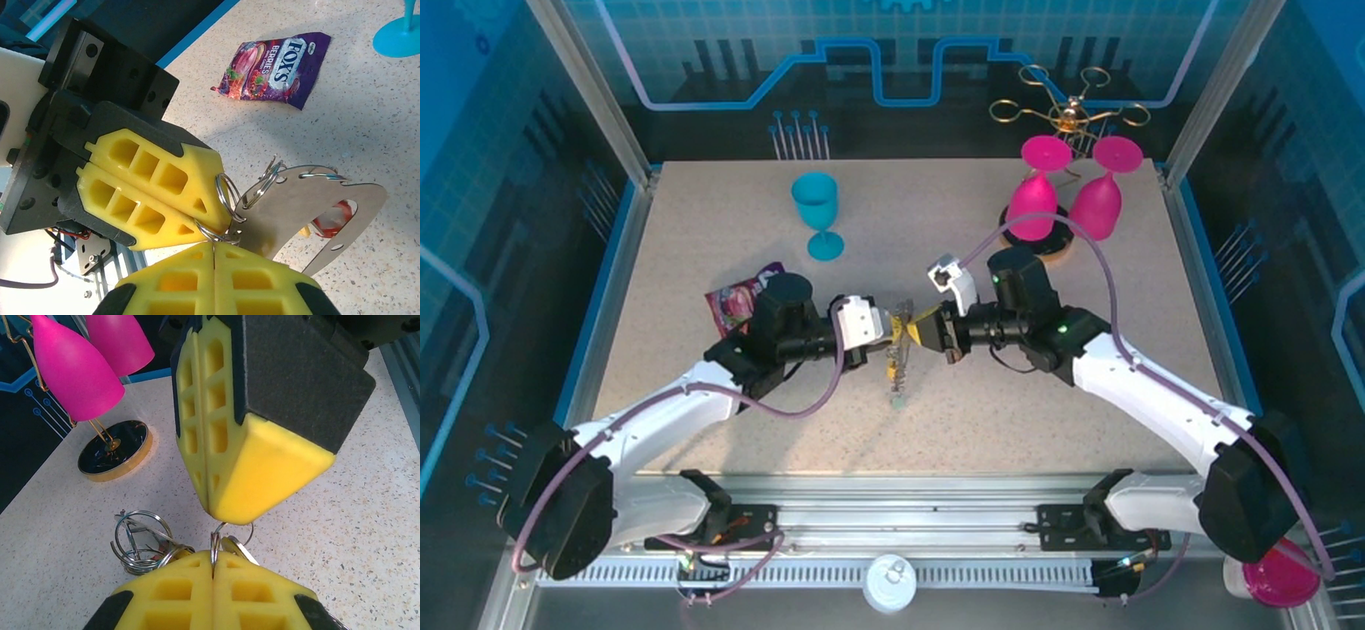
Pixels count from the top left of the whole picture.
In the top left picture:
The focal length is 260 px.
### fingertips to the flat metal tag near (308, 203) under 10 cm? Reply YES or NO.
YES

